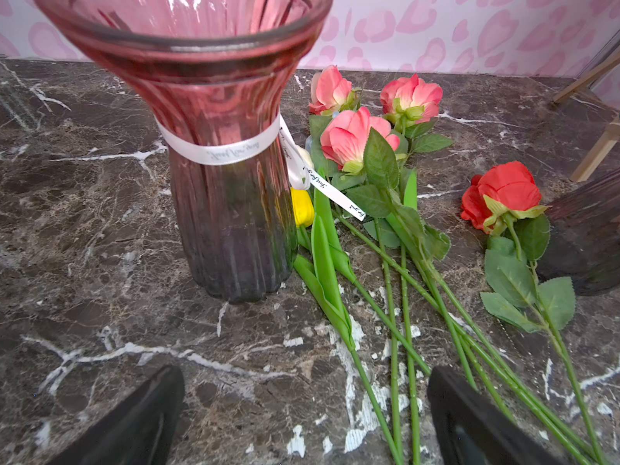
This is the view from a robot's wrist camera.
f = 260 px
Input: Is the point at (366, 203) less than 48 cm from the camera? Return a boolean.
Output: true
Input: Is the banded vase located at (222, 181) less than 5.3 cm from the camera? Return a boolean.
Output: false
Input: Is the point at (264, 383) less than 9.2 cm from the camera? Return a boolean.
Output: false
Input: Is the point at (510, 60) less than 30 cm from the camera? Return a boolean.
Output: false
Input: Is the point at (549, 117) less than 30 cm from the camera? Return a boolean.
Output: false
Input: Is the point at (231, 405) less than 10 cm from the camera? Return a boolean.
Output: false
